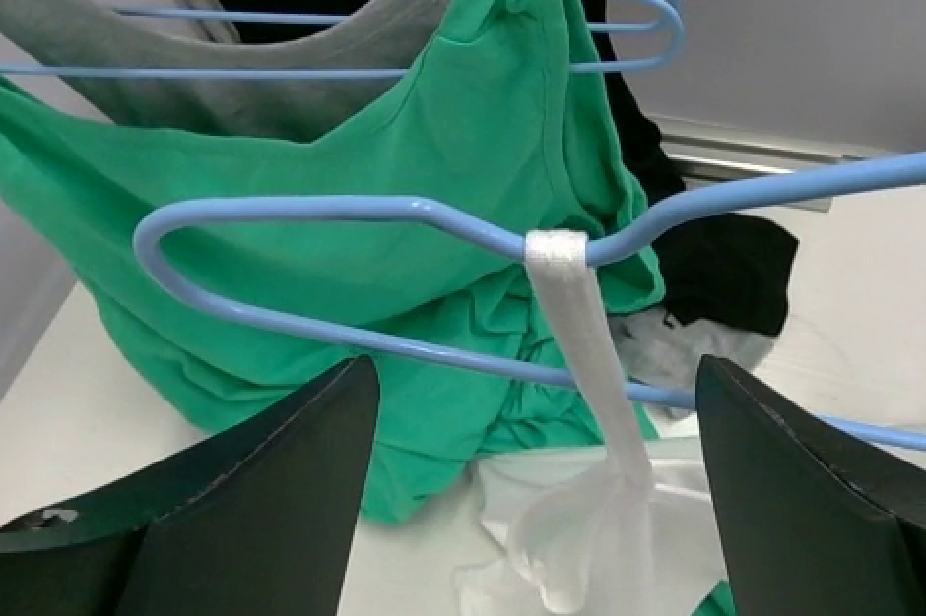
If the robot grabbed at the view's centre and missed the grey garment at pixel (x=58, y=26), which way should the next attempt move, right or left?
Answer: left
For a person standing where the camera is and facing the same way, which hand, left or right, is farther from the cloth at pixel (x=79, y=180)?
Answer: right
Which side should I shove the grey garment at pixel (x=58, y=26) from, left or right, so it slides out of the frame across the more distant side edge?
Answer: left
